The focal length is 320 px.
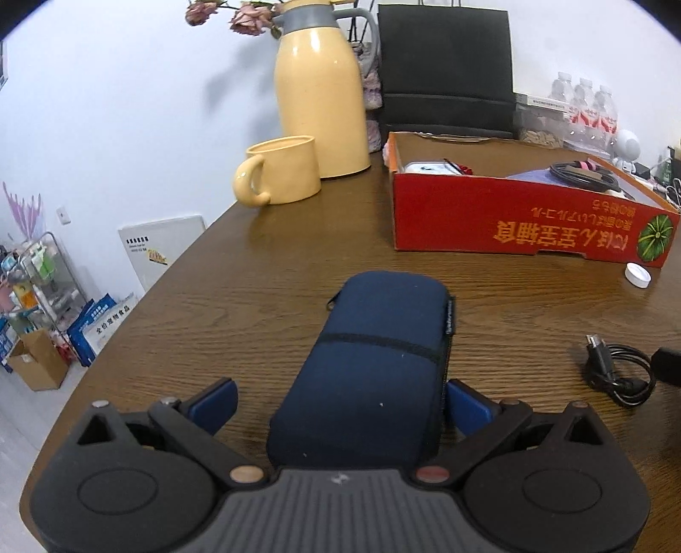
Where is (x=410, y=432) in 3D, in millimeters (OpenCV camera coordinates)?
(27, 49, 114)

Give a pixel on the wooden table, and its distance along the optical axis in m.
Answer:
(264, 272), 0.269 m

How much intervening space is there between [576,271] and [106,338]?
1.429 metres

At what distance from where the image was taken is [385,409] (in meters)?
0.123

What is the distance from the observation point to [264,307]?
230mm

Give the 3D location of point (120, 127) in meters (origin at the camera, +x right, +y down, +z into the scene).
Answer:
(-0.689, -0.561, 0.689)

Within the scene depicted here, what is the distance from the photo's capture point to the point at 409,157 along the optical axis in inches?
16.17

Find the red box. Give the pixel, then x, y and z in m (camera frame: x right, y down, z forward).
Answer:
[528,217], at (0.155, -0.075, 0.221)

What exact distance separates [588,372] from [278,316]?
0.688ft

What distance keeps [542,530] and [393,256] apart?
0.802 feet

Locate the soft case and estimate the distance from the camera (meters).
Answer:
(375, 365), 0.140 meters

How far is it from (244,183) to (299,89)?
18.1cm

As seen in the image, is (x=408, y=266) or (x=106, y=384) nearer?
(x=106, y=384)

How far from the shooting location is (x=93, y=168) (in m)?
0.789

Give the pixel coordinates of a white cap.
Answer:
[637, 275]

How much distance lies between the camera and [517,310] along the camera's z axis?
0.649 feet

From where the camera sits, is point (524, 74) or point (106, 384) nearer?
point (106, 384)

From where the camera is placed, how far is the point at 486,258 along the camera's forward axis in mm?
249

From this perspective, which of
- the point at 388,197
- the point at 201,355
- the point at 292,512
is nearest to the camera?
the point at 292,512

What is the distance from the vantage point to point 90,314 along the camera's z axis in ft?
3.481

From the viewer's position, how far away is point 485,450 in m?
0.067
